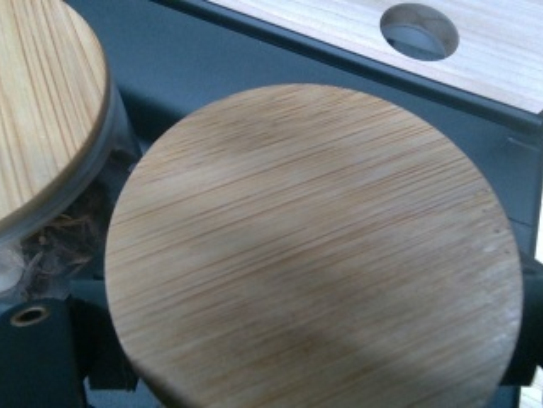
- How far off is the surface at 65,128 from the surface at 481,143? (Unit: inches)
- The straight-line distance between the surface at 481,143 and the surface at 65,128 is 7.2 inches.
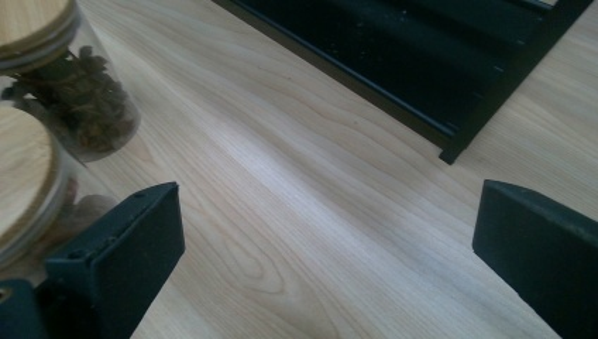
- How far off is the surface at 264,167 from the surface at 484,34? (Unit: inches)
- The straight-line distance between the surface at 484,34 and the surface at 264,167 is 8.8 inches.
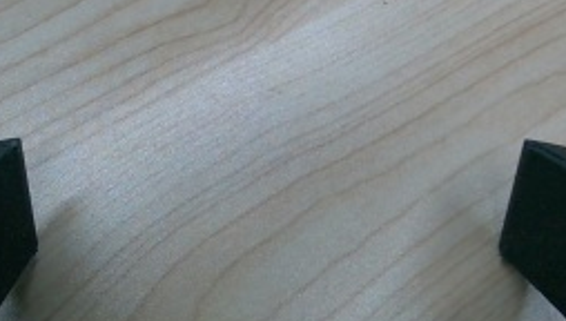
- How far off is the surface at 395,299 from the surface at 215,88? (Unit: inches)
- The straight-line distance between the surface at 215,88 and the surface at 395,299 is 2.3 inches.
